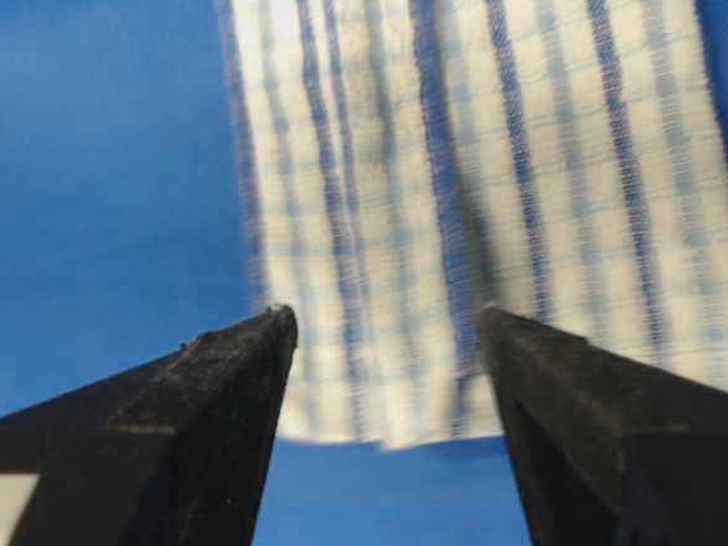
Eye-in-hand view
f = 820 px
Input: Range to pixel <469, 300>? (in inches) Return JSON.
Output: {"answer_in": 9.0}
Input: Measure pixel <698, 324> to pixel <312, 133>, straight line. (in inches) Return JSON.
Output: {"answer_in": 4.9}
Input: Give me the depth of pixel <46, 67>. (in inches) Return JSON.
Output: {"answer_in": 11.2}
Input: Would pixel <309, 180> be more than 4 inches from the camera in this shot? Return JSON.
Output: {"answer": true}
